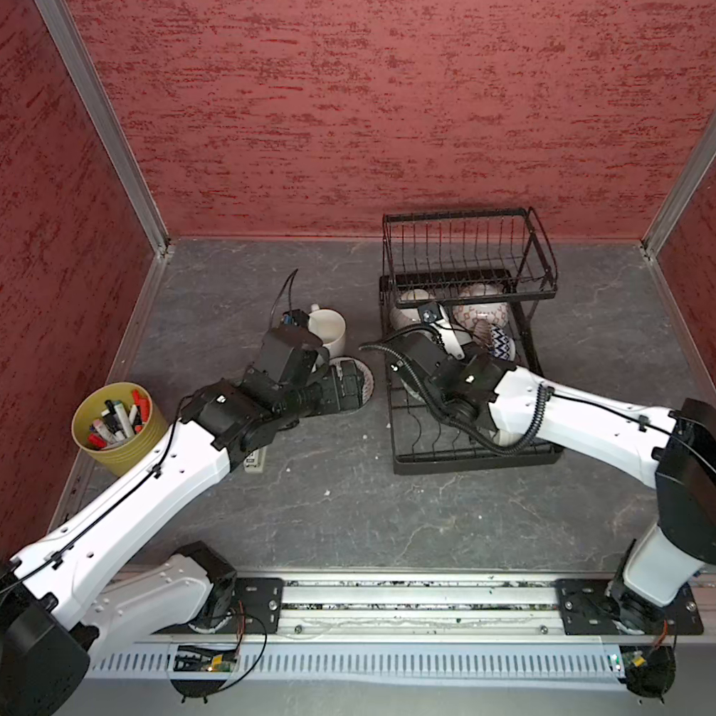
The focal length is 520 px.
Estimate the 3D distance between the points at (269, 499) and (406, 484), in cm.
22.9
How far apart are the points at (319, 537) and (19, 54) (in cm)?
88.5
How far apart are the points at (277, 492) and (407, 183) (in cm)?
67.5
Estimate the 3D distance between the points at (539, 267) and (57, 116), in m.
0.873
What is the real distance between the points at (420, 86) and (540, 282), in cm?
42.4
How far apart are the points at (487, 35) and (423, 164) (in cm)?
28.4
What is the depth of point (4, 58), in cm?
77.0
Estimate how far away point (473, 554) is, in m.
0.802
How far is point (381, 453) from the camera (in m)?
0.904
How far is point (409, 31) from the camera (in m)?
0.884
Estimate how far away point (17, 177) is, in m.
0.793
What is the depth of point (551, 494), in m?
0.862
